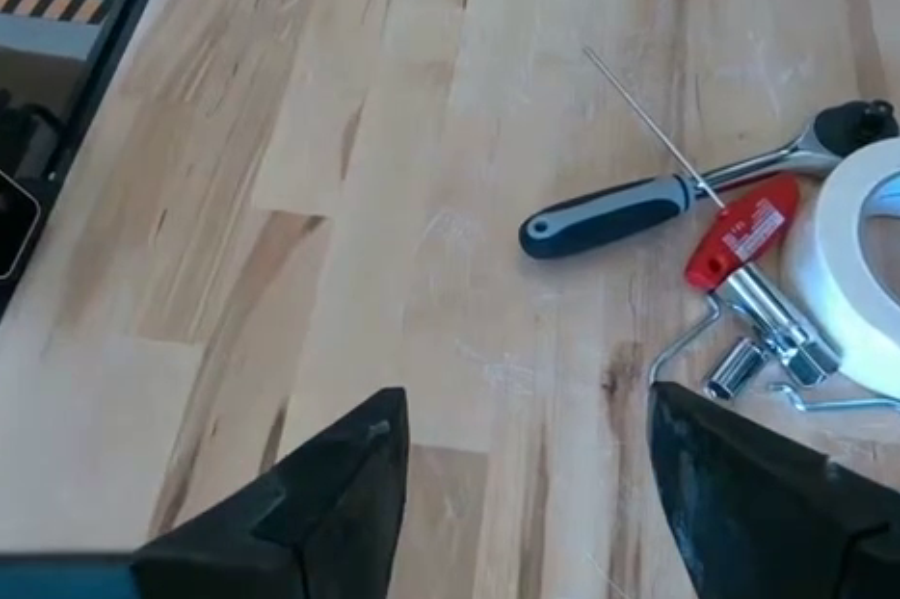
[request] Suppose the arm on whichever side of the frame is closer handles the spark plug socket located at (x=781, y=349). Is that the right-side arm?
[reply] Yes.
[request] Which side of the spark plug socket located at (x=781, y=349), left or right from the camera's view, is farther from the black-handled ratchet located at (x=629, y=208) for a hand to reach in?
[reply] Right.
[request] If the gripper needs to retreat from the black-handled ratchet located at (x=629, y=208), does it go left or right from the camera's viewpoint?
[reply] Left.
